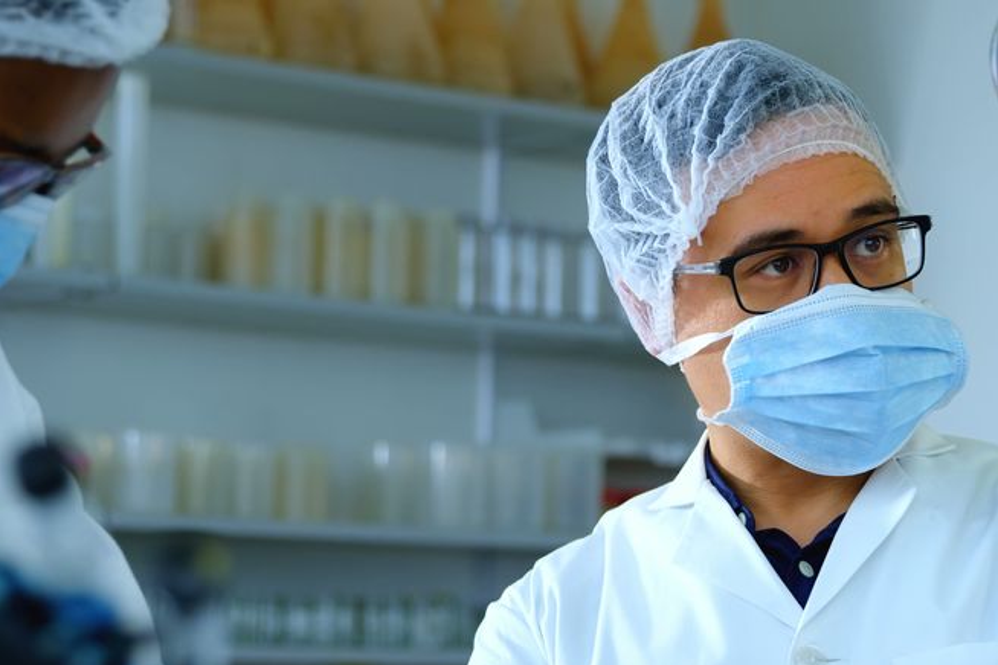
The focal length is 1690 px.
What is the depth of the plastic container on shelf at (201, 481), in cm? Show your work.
Edge pixels: (204, 438), (204, 517)
True size ~ 15.1 cm
Size in pixels = 517 - 438 = 79 px
Distance from the camera = focal length * true size / size in pixels = 1690 * 15.1 / 79 = 323.0 cm
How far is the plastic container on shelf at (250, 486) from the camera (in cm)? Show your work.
Edge pixels: (254, 443), (252, 519)
True size ~ 14.8 cm
Size in pixels = sqrt((254 - 252)**2 + (519 - 443)**2) = 76 px
Distance from the camera = focal length * true size / size in pixels = 1690 * 14.8 / 76 = 329.1 cm
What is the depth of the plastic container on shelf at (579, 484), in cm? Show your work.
Edge pixels: (575, 431), (576, 537)
True size ~ 22.8 cm
Size in pixels = sqrt((576 - 575)**2 + (537 - 431)**2) = 106 px
Distance from the camera = focal length * true size / size in pixels = 1690 * 22.8 / 106 = 363.5 cm
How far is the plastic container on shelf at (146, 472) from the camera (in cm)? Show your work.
Edge pixels: (145, 431), (145, 516)
True size ~ 15.7 cm
Size in pixels = 516 - 431 = 85 px
Distance from the camera = focal length * true size / size in pixels = 1690 * 15.7 / 85 = 312.2 cm
